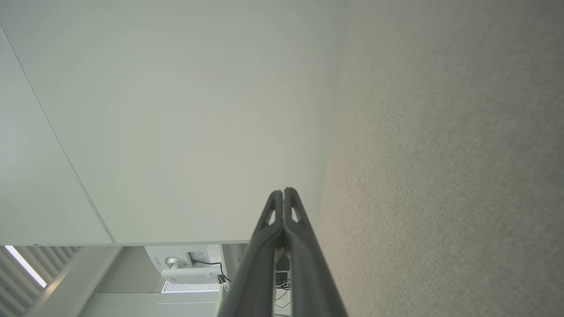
quick q: point (210, 116) under 20 cm from the cam? Reply YES or NO. NO
Of point (393, 233) and point (329, 220), which has the smaller depth? Reply in plain English. point (393, 233)
Nearer to camera: point (408, 256), or point (497, 155)? Reply in plain English. Closer: point (497, 155)
What's the 3D distance point (336, 233) to point (408, 256)? Reply in plain English. Around 20.6 cm.
Quick sanity check: point (336, 233) more than 88 cm out from the camera? Reply YES or NO. NO
What is the distance between point (497, 155) and point (358, 298), measured point to point? Reply in plain English. roughly 26.4 cm
For this image, determine the depth of point (358, 298). Reply in plain English. Somewhere near 29.4 cm.
